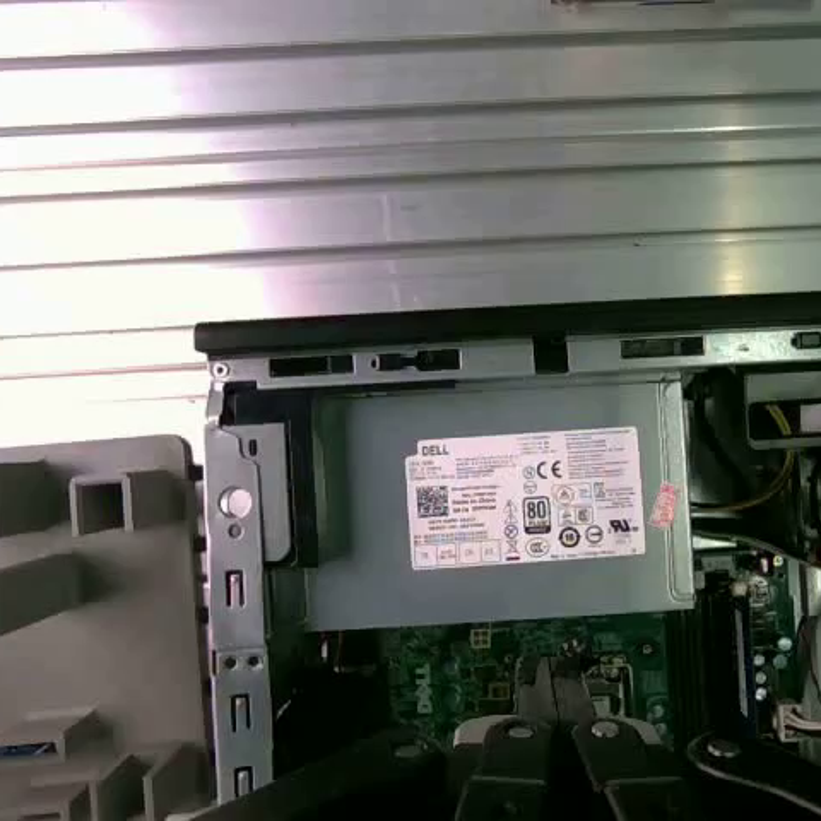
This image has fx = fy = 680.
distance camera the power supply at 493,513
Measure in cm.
Roughly 22.4 centimetres.

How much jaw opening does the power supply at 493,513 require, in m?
Maybe 0.077 metres.

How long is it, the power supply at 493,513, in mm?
around 115 millimetres

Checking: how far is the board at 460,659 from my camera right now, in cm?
Somewhere near 36.2 centimetres.

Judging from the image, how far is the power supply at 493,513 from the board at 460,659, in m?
My estimate is 0.170 metres.

